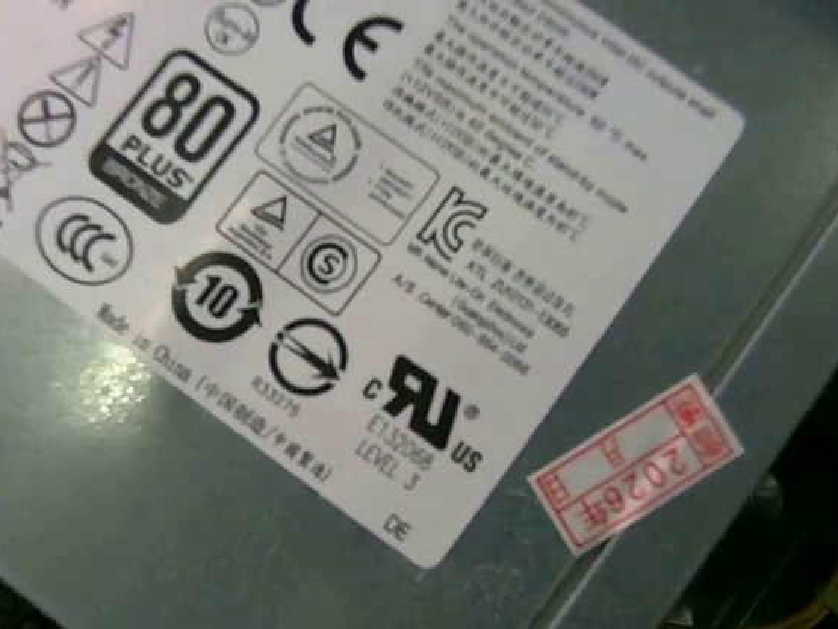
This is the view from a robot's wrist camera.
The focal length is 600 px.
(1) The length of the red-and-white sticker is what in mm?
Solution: 15 mm
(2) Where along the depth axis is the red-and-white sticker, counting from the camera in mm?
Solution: 44 mm
